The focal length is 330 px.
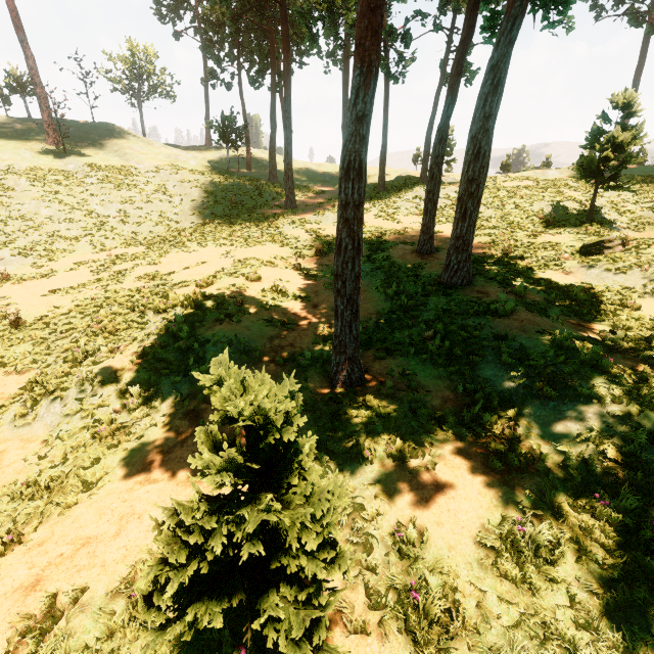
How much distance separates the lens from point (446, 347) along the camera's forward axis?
8453 millimetres

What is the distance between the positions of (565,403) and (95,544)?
8.21 m

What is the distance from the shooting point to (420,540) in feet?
14.7

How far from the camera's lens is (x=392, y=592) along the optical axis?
4.08m

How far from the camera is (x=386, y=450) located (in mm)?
5770

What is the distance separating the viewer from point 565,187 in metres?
24.1

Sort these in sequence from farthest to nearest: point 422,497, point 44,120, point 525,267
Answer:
point 44,120
point 525,267
point 422,497

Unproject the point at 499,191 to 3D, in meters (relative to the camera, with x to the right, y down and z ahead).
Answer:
(13.76, -10.82, 26.12)

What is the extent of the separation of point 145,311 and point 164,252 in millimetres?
10120

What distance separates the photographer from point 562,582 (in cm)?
404

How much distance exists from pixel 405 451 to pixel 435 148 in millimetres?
13162

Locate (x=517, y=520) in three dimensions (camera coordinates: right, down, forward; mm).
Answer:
(2591, 2632, 4445)

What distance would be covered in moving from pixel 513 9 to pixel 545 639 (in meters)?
13.4

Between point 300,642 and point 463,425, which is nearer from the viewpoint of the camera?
point 300,642

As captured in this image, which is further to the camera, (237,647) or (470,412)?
(470,412)

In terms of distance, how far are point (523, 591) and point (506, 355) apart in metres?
4.73

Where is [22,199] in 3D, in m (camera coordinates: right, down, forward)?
(-22.75, -9.52, 24.47)

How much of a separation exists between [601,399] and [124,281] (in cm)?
1824

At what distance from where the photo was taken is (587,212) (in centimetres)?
1984

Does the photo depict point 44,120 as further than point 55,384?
Yes

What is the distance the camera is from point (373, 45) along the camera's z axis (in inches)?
206

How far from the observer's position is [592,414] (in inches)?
225

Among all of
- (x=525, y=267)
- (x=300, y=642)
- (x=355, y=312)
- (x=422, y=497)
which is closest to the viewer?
(x=300, y=642)
